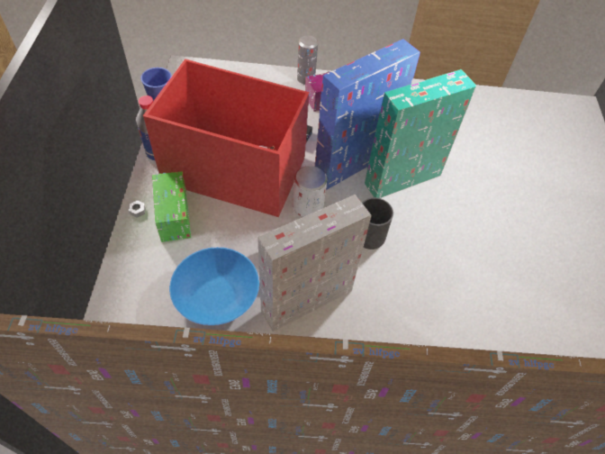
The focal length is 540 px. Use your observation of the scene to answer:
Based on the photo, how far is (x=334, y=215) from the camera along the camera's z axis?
0.936 m

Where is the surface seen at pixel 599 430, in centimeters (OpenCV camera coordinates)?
(46.8, 32.0, 82.6)

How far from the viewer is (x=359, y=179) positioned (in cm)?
135.5

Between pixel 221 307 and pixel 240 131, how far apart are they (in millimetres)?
476

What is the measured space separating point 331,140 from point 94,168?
2.213ft

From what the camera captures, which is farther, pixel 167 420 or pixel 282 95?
pixel 282 95

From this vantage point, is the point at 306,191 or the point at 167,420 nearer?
the point at 167,420

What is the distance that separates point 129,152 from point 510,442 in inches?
53.44

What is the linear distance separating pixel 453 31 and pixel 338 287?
1.720 metres

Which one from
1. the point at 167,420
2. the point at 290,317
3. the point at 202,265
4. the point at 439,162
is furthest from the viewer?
the point at 439,162

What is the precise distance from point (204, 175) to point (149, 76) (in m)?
0.352

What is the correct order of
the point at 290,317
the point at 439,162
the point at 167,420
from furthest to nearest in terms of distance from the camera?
the point at 439,162 > the point at 290,317 > the point at 167,420

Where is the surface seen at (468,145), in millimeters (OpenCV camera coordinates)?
(452, -222, 1442)

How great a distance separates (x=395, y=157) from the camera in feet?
3.961

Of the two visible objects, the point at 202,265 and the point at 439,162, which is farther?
the point at 439,162

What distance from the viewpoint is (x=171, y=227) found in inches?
46.69

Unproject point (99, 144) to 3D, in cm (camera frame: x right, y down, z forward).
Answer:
(-54.6, -22.2, 148.1)

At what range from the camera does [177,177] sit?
1.235 metres

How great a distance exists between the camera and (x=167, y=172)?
1277 millimetres

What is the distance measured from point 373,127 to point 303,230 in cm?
44.5

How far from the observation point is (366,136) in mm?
1266

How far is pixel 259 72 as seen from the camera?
1.567m

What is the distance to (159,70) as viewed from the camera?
139.2 centimetres
